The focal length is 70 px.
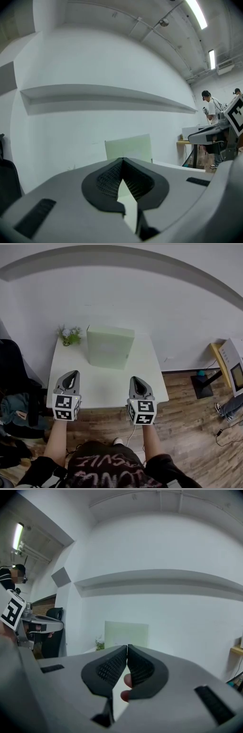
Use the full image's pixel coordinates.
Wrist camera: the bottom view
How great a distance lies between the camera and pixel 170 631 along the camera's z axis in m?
0.53

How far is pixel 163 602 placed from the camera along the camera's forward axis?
0.58 metres

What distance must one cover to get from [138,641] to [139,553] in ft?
2.30

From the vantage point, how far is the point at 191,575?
428mm

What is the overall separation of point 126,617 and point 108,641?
1.120 feet

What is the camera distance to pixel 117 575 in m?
0.65

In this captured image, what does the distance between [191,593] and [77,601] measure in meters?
1.29

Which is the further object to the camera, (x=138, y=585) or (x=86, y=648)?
(x=86, y=648)

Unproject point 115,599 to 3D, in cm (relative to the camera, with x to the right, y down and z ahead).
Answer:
(-6.2, -12.5, 73.9)

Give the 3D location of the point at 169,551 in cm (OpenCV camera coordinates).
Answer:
(41.4, -53.4, 43.7)

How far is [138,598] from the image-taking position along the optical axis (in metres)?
0.66

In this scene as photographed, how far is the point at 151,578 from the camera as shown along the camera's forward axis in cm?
62.7

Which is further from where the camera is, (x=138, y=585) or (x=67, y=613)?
(x=67, y=613)

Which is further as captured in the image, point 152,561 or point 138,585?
point 138,585

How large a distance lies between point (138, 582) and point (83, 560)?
76.8 cm

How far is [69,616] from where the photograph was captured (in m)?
0.76

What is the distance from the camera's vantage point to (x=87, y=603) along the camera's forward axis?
2.849 ft
